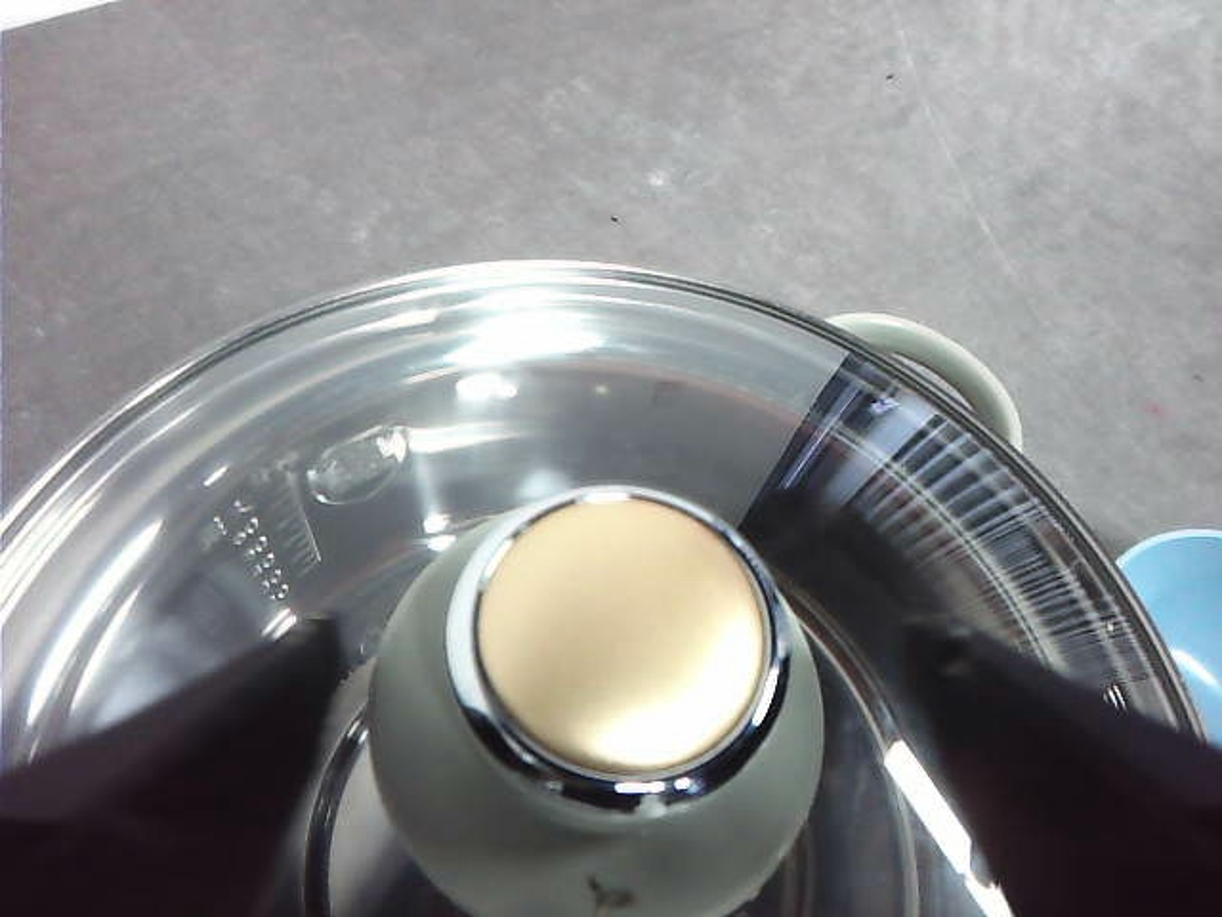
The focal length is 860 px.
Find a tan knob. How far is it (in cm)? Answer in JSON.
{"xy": [621, 625], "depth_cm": 11.7}
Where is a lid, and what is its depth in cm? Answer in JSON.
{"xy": [287, 478], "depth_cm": 19.3}
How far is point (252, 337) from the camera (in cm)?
19.3
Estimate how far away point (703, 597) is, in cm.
12.0
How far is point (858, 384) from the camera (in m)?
0.221
